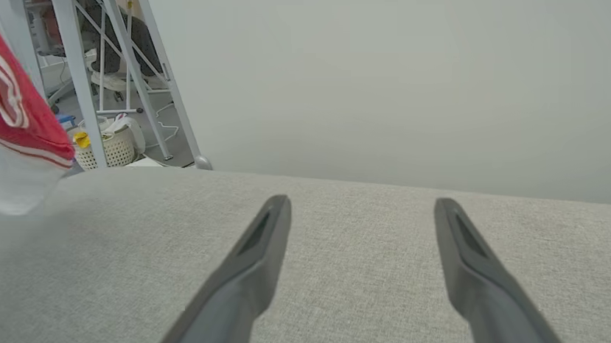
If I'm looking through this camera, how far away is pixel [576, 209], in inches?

around 11.1 in

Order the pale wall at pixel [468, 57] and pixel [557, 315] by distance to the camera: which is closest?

pixel [557, 315]

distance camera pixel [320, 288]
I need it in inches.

around 10.0 in

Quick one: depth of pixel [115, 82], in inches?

around 88.4 in

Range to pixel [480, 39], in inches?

around 17.1 in

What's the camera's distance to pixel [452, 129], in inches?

around 19.9 in

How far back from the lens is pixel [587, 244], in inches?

around 9.7 in

